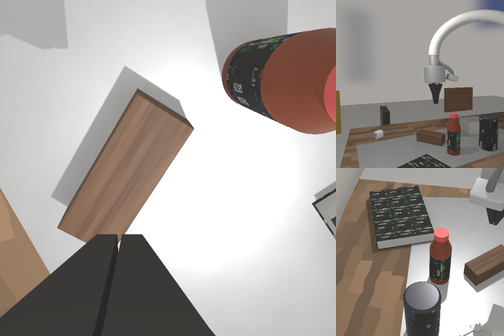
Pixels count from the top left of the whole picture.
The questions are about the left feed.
Input: Is the block within 40 mm of the gripper's line of approach?
Output: yes
Input: How far forward of the tool tip is the block, along the tool axis in millimetres?
Output: 123
Input: Measure the sideways offset of the bottle from the jaws. I need it in millimetres.
Output: 73 right
